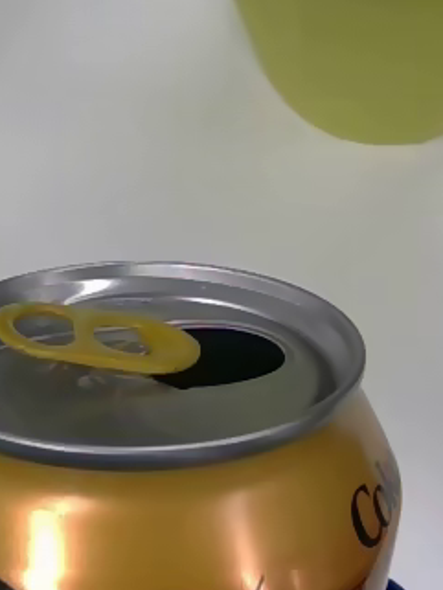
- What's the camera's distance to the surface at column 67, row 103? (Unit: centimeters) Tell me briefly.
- Maybe 46.4cm.
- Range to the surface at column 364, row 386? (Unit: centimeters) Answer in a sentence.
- It's roughly 41.8cm from the lens.
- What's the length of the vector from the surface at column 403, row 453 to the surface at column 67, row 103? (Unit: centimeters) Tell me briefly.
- Roughly 29.6cm in a straight line.
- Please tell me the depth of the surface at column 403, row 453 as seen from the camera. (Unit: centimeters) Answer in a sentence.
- It's about 41.0cm away.
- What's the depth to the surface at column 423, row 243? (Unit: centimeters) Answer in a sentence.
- I'd estimate 42.2cm.
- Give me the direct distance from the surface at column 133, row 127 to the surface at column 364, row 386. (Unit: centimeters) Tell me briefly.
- Roughly 21.1cm in a straight line.
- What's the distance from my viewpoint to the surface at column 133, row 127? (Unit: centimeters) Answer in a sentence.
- It's 45.5cm away.
